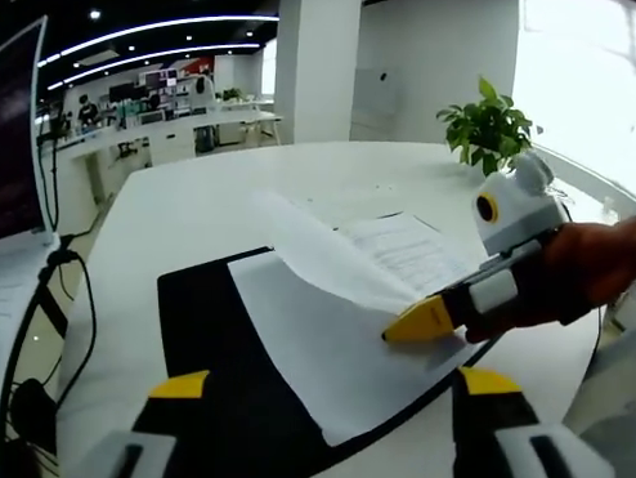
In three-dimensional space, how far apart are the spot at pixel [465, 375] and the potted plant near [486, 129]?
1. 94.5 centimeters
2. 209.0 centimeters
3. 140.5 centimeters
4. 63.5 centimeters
1
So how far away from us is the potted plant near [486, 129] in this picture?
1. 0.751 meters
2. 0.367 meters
1
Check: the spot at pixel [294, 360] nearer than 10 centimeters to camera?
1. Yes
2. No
2
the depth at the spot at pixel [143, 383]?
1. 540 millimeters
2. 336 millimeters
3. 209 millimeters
3
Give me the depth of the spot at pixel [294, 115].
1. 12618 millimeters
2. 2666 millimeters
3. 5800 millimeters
2
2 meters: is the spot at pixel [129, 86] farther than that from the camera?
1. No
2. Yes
2
